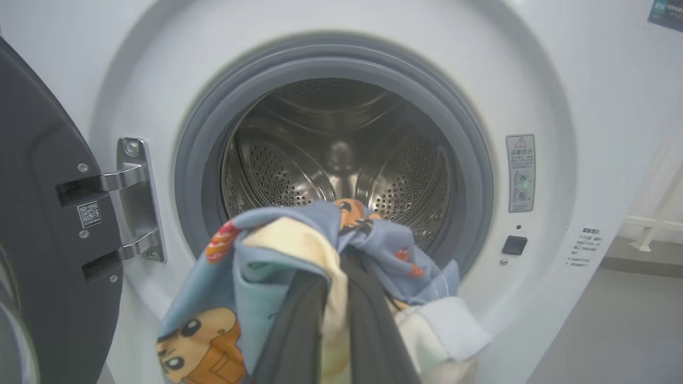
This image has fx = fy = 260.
measured depth of the washing machine door @ (43,240) - 0.17 m.
the grey-blue gasket @ (472,176) distance from viewpoint - 0.24 m.
the surface at (89,306) distance from viewpoint - 0.21 m.
depth reading for the surface at (624,314) - 0.84 m.
the surface at (563,59) depth from viewpoint - 0.20 m.
the surface at (461,72) camera range - 0.21 m.
the surface at (504,274) camera depth - 0.28 m.
